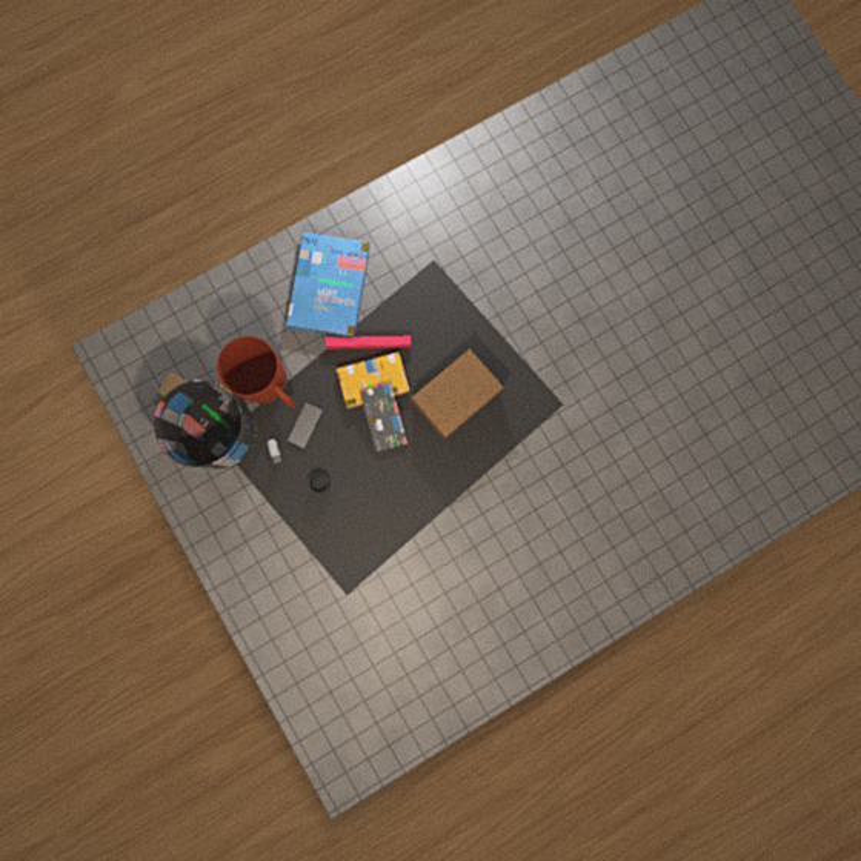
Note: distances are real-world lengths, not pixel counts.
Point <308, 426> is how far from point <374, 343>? ~180 millimeters
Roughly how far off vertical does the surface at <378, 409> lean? ~78°
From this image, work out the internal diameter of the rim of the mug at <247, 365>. ~92 millimeters
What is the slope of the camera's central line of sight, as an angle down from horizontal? ~83°
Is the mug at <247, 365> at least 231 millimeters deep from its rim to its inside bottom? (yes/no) no
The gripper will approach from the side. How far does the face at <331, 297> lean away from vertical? ~90°
